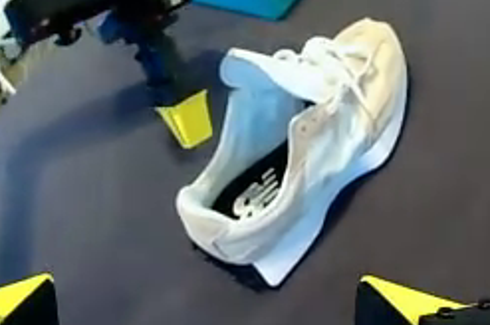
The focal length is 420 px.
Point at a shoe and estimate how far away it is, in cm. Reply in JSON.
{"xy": [310, 143], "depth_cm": 31.8}
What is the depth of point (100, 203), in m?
0.552
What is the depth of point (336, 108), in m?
0.327
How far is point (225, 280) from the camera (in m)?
0.395
